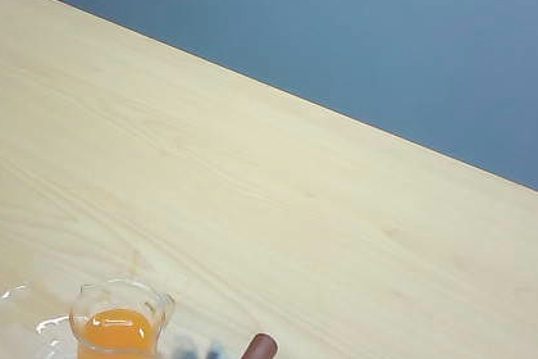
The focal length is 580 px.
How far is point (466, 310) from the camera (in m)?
0.520
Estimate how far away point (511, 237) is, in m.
0.620
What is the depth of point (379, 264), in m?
0.549
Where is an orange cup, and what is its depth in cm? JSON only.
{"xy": [118, 341], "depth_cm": 38.2}
